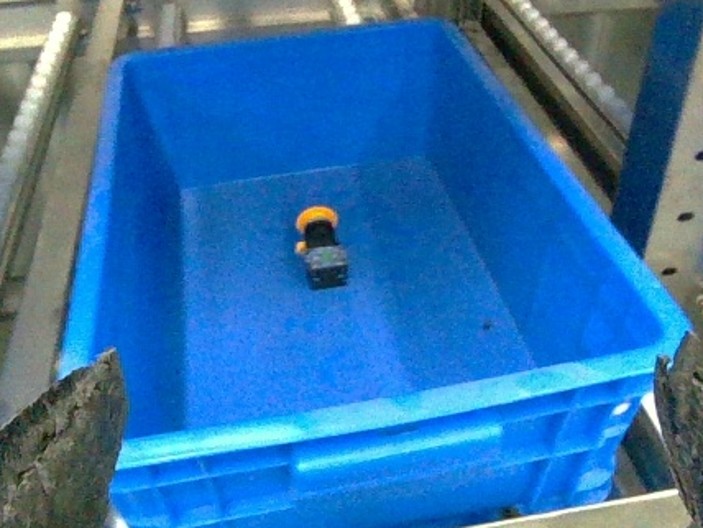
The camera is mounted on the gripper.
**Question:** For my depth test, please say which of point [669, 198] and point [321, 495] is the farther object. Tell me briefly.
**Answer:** Probably point [669, 198].

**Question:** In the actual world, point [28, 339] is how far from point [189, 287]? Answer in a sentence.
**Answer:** It's about 144 millimeters.

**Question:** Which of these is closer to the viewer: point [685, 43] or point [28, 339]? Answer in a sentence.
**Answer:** Pretty sure it's point [685, 43].

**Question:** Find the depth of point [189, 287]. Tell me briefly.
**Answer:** Looks like 609 millimeters.

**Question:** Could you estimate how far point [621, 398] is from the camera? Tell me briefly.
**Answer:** Roughly 347 millimeters from the viewpoint.

